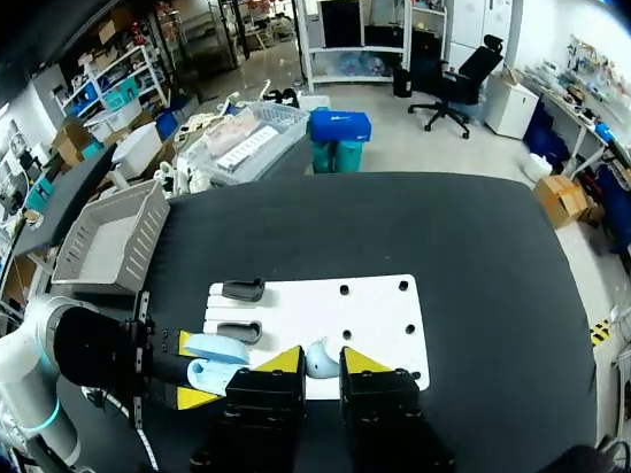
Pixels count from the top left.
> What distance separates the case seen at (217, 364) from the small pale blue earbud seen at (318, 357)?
3.1 inches
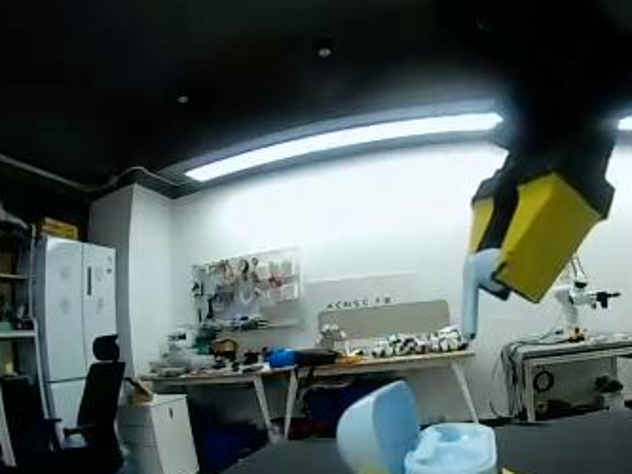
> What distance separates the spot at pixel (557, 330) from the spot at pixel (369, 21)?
111.8 inches
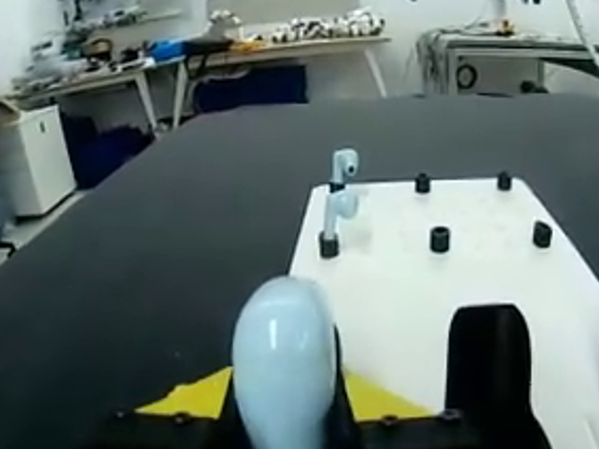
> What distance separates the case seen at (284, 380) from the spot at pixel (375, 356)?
3.6 inches
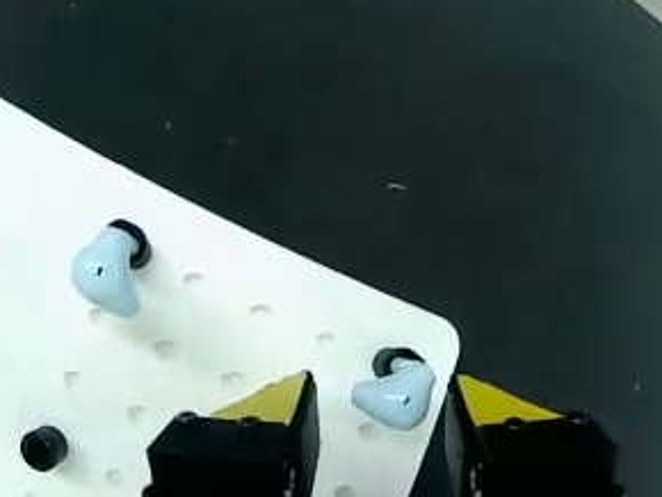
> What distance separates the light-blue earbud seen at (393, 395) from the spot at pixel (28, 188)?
4.5 inches
